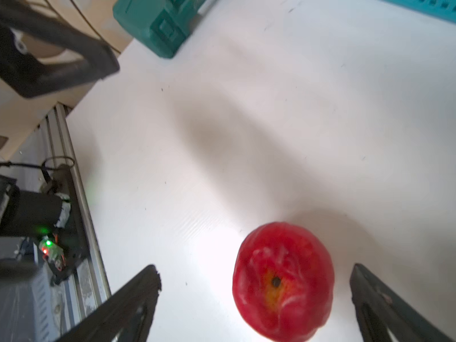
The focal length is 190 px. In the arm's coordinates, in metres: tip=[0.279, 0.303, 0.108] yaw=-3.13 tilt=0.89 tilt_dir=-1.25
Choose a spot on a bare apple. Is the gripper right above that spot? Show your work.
Bare apple: pixel (284, 284)
Spot straight below the gripper: (270, 270)
Error right in the image: about 0.008 m
Error up in the image: about -0.007 m
Image right, in the arm's axes = (cos(yaw), sin(yaw)) = (cos(-3.13), sin(-3.13)) = (-1.000, -0.012)
Image up, in the arm's axes = (-sin(yaw), cos(yaw)) = (0.012, -1.000)
Move = error right * image right + error up * image up = 0.008 * (-1.000, -0.012) + (-0.007) * (0.012, -1.000) = (-0.008, 0.007) m
Target = tip + move = (0.279, 0.303) + (-0.008, 0.007) = (0.271, 0.310) m
Length of the move = sqrt((-0.008)^2 + 0.007^2) = 0.011 m
Lined up (within 0.02 m)? 0.011 < 0.02, so yes
